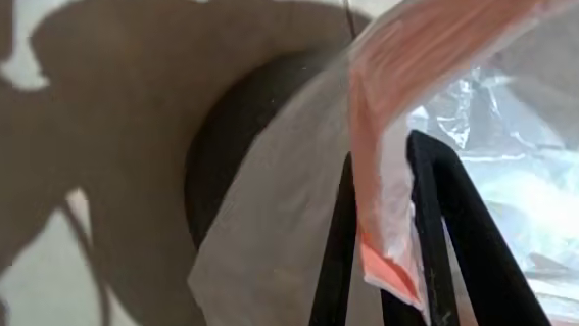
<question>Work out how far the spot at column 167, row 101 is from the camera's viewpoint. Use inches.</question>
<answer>19 in</answer>
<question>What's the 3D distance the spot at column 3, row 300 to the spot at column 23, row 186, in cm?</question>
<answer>8 cm</answer>
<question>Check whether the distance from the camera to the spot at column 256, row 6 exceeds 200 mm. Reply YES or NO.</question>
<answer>YES</answer>
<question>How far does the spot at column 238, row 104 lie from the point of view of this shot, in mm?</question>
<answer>470 mm</answer>
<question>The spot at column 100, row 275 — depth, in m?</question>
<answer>0.48 m</answer>
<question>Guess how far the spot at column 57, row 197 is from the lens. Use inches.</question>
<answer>18 in</answer>
